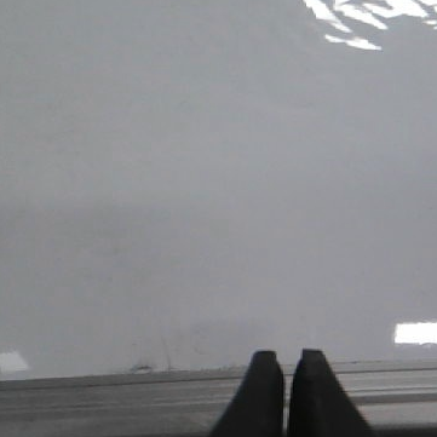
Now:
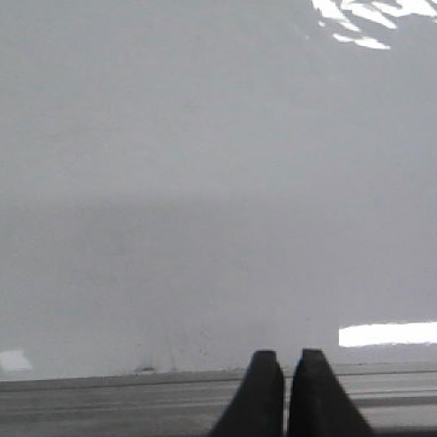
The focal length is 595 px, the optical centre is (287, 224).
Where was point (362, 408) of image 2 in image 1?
[359, 406]
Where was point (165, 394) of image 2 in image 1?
[161, 392]
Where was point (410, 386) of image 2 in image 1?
[404, 384]
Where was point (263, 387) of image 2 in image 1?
on the gripper
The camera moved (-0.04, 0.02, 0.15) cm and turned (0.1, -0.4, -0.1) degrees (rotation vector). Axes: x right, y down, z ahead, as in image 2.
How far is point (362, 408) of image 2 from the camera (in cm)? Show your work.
Same point in image 1: (359, 406)
Lens distortion: small
Without the rotation = (359, 406) rotated by (-0.1, 0.4, 0.1) degrees = (363, 407)
Shift in x = 363 − 362 = 1 px, too small to triangulate
Depth by eye ≈ 16.0 cm
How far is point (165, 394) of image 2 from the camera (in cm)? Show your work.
Same point in image 1: (161, 392)
Lens distortion: small
Without the rotation = (161, 392) rotated by (-0.1, 0.4, 0.1) degrees = (165, 393)
Shift in y = 393 − 394 = -1 px, too small to triangulate
Depth by eye ≈ 17.3 cm
